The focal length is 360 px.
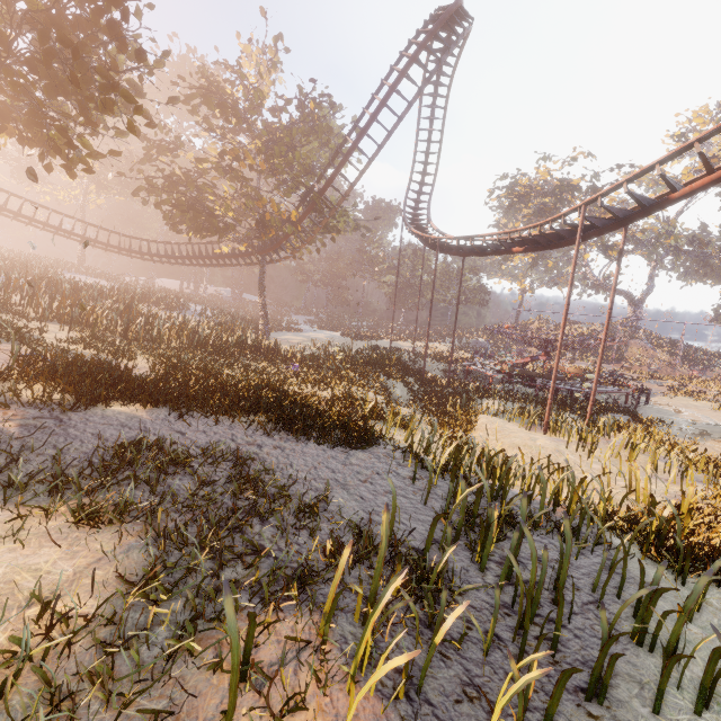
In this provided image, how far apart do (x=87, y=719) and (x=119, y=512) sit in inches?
90.7

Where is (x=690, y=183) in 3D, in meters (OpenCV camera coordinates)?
(11.47, -6.18, 12.55)

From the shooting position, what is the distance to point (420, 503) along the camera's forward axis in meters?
6.38

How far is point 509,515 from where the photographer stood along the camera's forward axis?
614cm

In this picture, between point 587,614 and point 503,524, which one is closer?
point 587,614

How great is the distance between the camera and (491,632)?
343 cm

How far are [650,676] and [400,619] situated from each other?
2534 millimetres

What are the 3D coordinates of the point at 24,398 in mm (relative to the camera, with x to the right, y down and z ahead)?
(-6537, 734, 7008)

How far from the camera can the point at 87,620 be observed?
287 cm

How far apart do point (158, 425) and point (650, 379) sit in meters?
43.9

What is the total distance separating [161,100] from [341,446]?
74.5m

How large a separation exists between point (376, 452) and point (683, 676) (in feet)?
18.9

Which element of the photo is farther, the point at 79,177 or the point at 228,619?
the point at 79,177

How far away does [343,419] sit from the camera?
969 centimetres

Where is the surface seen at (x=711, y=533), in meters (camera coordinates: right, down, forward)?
(7.40, 3.65, 7.61)

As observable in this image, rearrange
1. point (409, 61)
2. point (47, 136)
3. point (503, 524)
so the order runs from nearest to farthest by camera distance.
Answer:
point (503, 524) < point (47, 136) < point (409, 61)

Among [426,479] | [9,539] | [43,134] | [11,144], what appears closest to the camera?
[9,539]

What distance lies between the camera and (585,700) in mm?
3162

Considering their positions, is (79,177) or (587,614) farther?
(79,177)

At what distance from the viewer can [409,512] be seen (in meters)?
5.96

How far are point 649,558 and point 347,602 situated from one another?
5268 millimetres

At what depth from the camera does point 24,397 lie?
7059 mm

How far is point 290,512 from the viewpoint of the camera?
4.96 m
